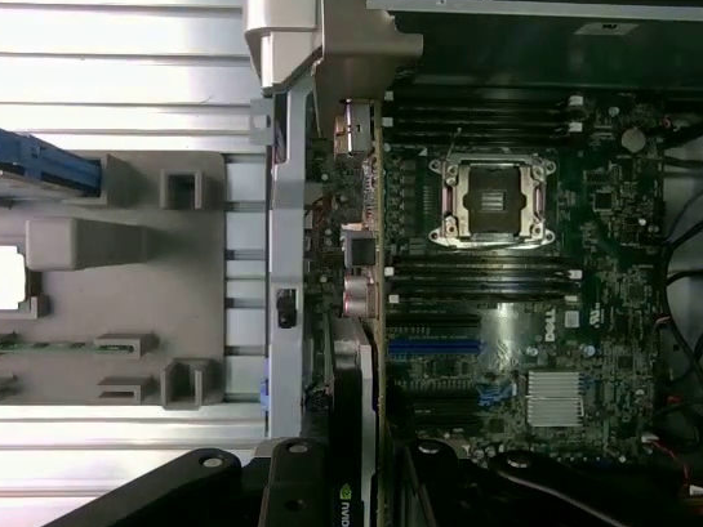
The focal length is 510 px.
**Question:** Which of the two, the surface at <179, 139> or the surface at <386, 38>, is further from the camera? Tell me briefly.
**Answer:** Farther: the surface at <179, 139>

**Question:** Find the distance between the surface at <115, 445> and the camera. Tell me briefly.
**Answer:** That's 414 mm.

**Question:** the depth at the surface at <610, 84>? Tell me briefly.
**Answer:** It's 405 mm away.

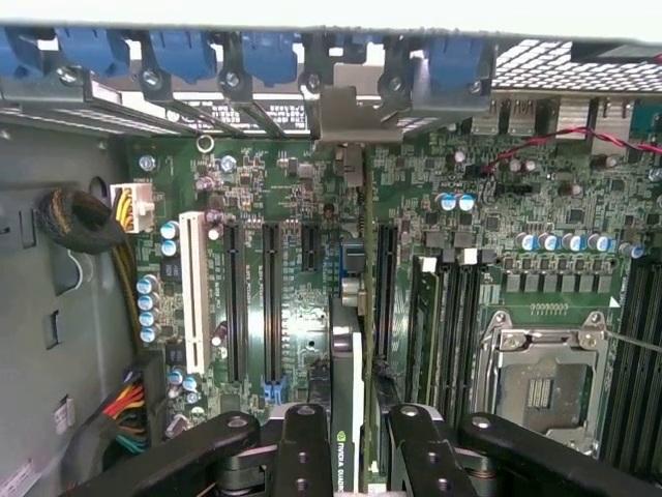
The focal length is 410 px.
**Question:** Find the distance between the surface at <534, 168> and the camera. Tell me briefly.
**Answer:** That's 205 mm.

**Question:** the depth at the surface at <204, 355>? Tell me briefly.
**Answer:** It's 218 mm away.

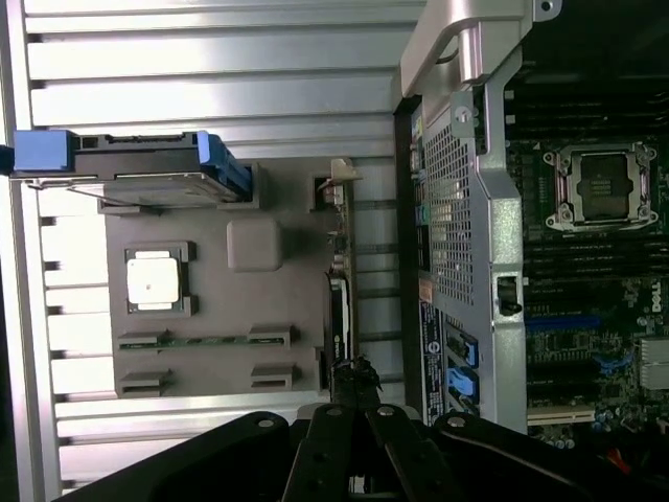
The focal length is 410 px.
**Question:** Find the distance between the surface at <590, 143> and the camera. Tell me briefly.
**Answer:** That's 354 mm.

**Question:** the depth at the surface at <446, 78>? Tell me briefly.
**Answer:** It's 306 mm away.

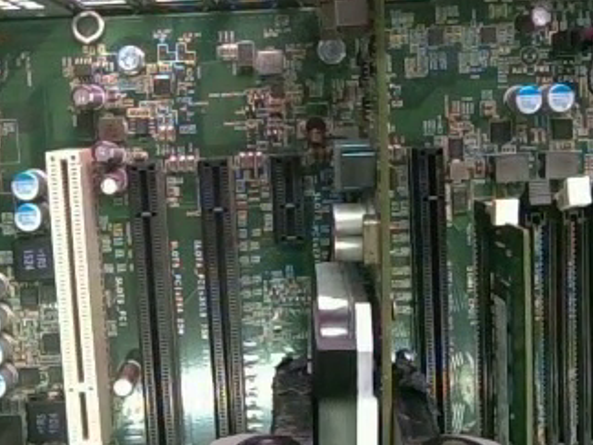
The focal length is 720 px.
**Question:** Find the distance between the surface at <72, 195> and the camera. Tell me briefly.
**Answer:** That's 202 mm.

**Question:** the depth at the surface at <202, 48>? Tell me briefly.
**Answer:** It's 208 mm away.

